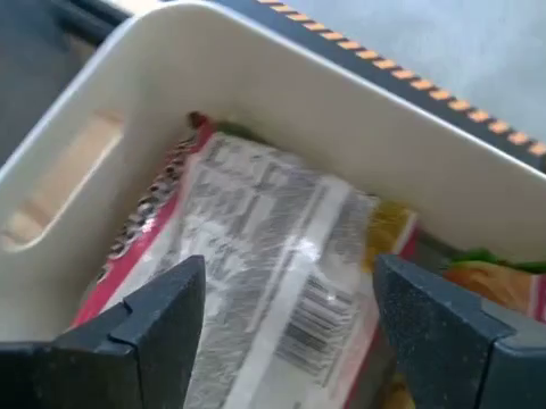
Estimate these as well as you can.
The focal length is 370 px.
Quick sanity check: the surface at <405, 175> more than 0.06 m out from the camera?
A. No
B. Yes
B
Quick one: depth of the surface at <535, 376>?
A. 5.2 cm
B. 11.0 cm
A
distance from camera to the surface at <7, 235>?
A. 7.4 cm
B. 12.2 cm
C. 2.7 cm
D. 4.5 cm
B
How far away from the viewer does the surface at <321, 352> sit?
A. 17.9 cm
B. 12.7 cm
B
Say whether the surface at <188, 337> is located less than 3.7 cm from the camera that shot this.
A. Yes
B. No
B
